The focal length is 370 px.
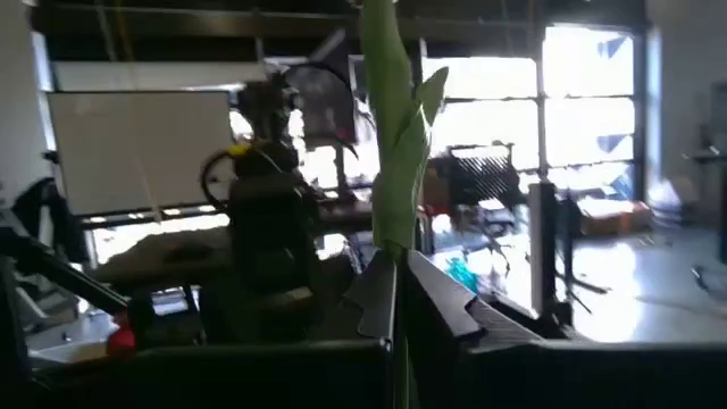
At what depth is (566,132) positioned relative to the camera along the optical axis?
4186mm

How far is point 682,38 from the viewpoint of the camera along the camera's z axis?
391.9 centimetres

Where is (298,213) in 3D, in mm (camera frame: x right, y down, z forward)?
(-50, 6, 256)

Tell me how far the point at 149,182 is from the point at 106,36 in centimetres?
110.5

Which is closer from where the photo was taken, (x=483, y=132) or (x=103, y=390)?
(x=103, y=390)

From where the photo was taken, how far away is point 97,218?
263.4cm

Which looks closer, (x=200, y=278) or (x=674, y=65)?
(x=200, y=278)

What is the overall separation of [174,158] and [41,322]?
4.129ft

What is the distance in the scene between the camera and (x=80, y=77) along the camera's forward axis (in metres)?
2.664

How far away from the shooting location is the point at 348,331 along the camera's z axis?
0.201 ft

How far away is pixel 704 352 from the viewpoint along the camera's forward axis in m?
0.036

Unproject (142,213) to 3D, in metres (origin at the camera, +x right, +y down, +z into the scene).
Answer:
(-1.700, 0.069, 2.730)

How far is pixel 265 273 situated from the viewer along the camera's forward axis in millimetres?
247

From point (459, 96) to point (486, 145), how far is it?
1.570m

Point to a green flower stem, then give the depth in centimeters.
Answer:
(391,170), 11.5 centimeters

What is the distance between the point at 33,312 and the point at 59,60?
5.796 feet

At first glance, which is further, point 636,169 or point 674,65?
point 636,169

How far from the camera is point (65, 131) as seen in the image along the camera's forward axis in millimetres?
2503
